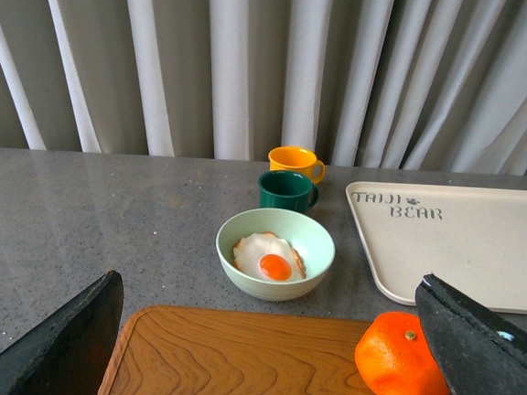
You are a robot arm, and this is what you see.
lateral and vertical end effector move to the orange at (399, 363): 11cm to the right, 17cm down.
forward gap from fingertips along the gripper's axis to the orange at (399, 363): 10cm.
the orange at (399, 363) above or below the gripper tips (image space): Below.
